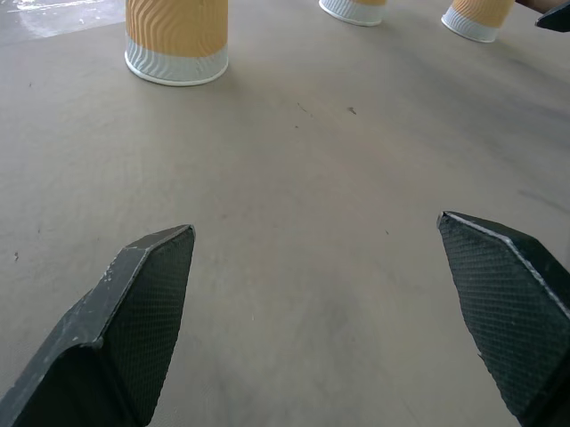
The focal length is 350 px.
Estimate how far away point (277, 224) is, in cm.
16.5
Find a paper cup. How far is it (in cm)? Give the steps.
Pixel: (176, 37)
Opposite edges: (126, 43), (226, 43)
Size in pixels = 226 − 126 = 100 px
True size ≈ 6.3 cm
Distance from the camera = focal length × true size / size in pixels = 350 × 6.3 / 100 = 22.1 cm
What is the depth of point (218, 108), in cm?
21.6
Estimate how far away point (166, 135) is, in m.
0.188
